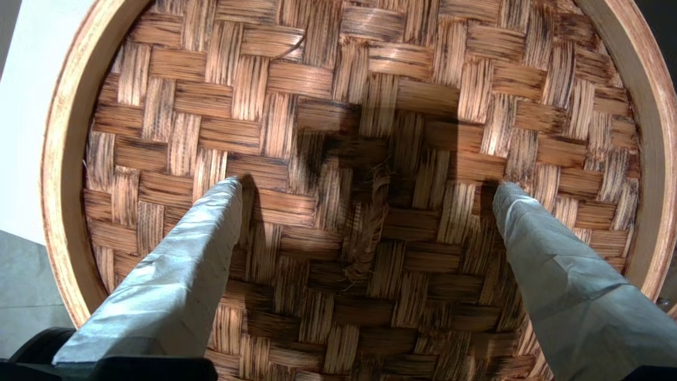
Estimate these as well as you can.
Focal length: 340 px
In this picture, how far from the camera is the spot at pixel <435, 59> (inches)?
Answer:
approximately 5.6 inches
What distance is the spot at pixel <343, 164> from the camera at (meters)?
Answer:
approximately 0.153 meters
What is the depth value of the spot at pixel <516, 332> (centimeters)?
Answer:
approximately 16.4 centimeters
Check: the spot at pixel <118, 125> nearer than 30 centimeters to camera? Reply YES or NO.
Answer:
YES
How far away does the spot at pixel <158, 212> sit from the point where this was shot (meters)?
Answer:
approximately 0.161 meters
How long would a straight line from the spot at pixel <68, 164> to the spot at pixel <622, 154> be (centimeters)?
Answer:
approximately 24.6 centimeters
